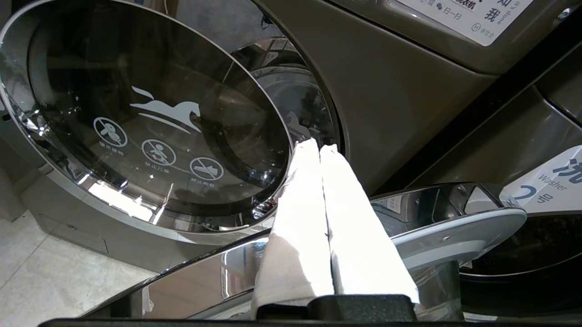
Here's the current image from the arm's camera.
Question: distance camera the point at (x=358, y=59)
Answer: 29.5 cm

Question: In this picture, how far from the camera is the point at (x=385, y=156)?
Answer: 39.0 cm

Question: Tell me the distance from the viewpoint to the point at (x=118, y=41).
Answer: 34.1 cm

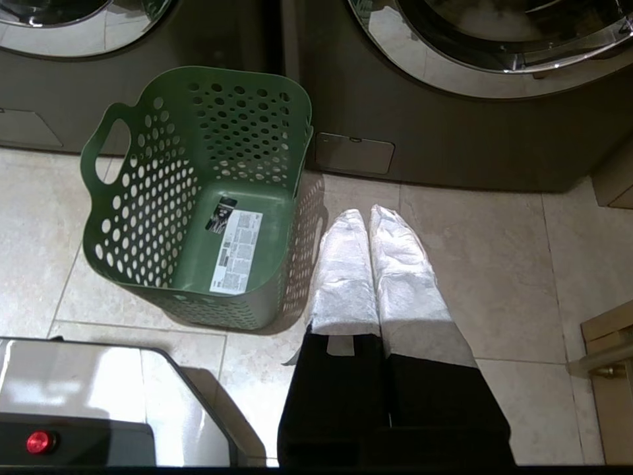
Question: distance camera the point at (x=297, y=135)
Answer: 78.6 cm

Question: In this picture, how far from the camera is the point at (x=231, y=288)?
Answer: 85.7 cm

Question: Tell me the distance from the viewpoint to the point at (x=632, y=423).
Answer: 68.1 cm

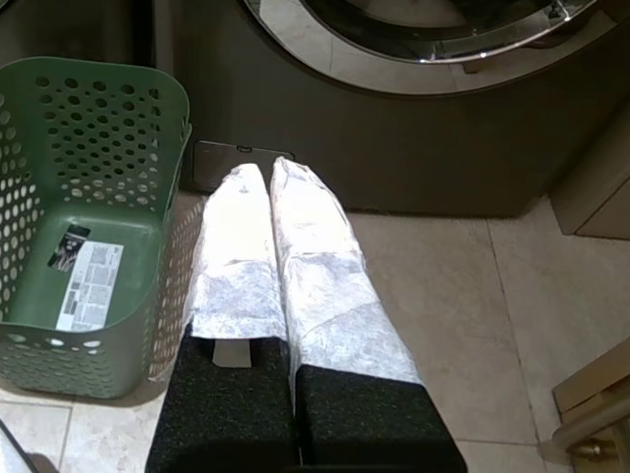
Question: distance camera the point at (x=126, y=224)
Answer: 96.1 cm

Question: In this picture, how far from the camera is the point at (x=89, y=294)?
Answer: 88.7 cm

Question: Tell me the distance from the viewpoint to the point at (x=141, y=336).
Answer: 65.0 cm

